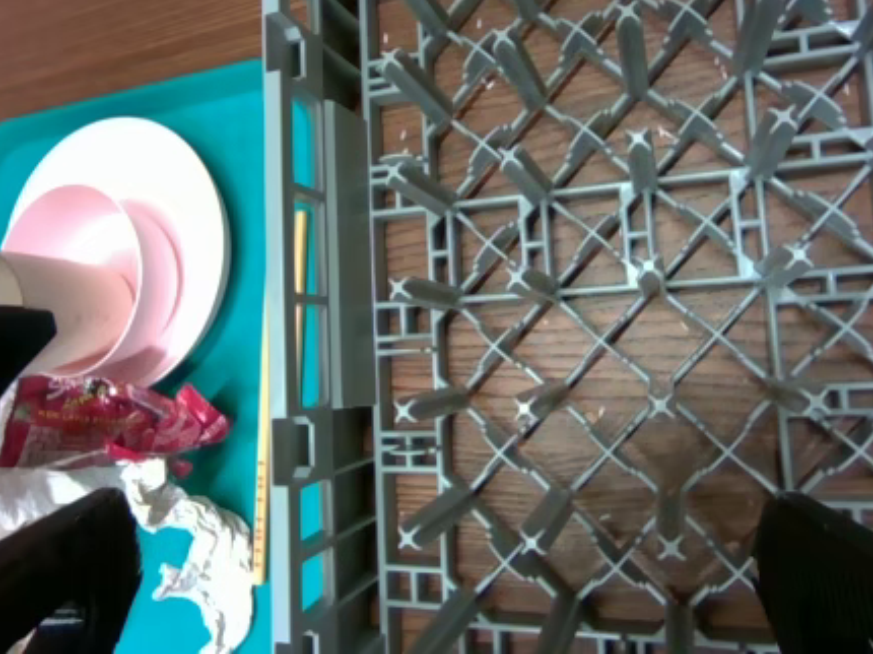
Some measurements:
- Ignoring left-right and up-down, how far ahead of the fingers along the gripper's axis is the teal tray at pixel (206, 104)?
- 14.9 in in the pointing direction.
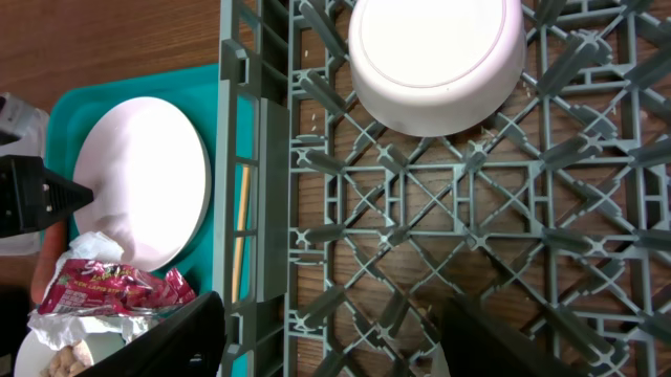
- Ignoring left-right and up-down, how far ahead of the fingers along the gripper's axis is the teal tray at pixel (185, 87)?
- 12.0 in in the pointing direction.
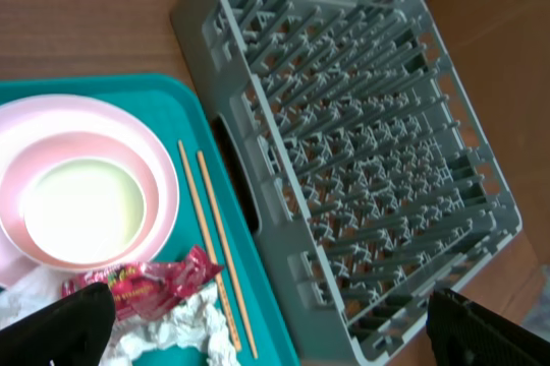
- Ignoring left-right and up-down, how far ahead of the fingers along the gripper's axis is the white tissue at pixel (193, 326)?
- 5.8 in in the pointing direction.
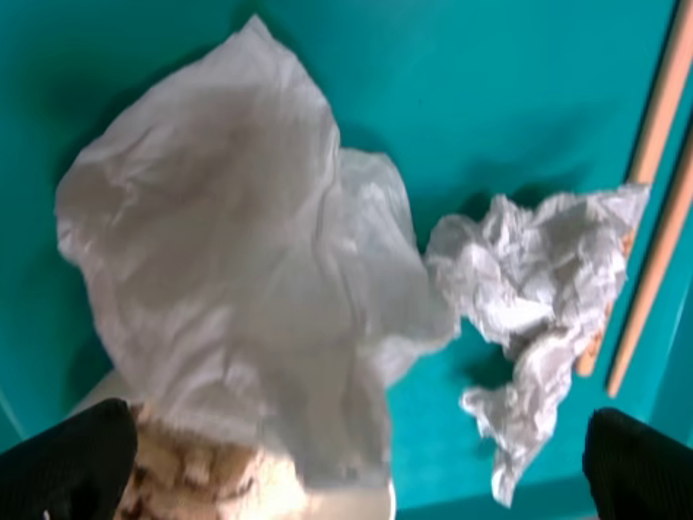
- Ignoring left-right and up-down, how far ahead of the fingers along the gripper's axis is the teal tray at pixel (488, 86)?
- 3.2 in in the pointing direction.
